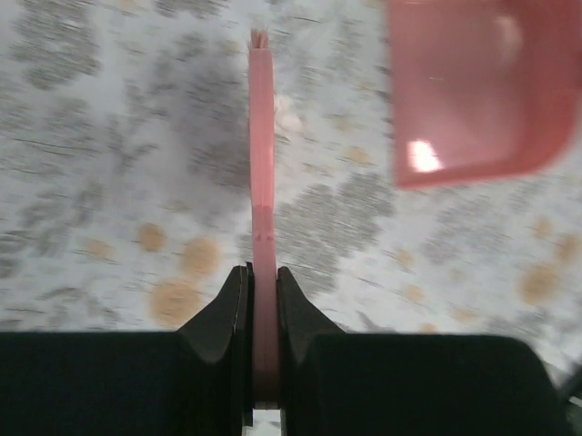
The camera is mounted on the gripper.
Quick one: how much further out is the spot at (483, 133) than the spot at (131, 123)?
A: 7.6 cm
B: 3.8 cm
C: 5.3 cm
C
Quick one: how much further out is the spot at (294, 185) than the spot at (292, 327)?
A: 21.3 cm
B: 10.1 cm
A
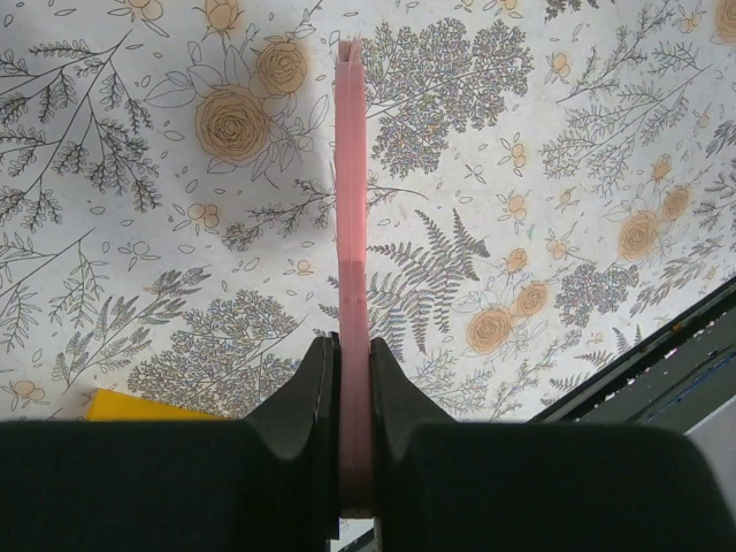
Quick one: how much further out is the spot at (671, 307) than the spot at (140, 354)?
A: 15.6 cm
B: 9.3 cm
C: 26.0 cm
A
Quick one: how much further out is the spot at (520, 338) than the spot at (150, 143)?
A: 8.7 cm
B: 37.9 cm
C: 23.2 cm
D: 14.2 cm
D
